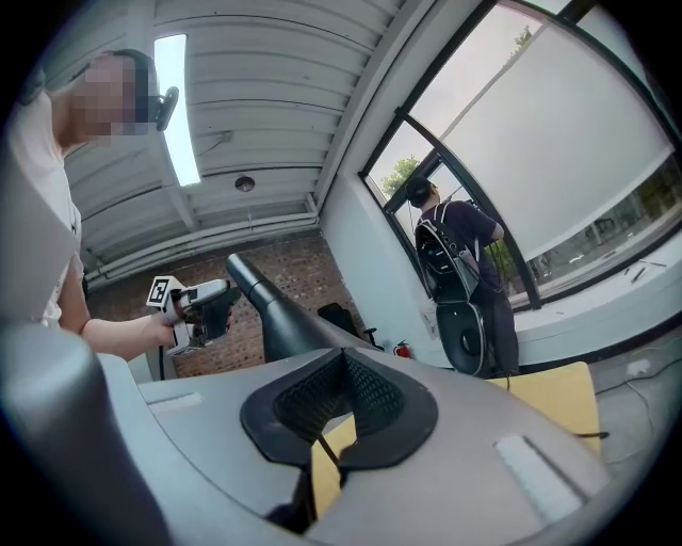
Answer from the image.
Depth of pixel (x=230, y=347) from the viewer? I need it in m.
1.62 m

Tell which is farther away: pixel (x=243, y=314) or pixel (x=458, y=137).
Pixel (x=243, y=314)

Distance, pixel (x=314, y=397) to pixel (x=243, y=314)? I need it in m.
2.25 m

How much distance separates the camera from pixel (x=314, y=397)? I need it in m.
0.08 m

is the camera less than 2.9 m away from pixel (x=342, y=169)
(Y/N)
Y

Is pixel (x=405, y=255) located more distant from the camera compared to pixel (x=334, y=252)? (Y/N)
N

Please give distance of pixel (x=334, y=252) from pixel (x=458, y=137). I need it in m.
2.18 m

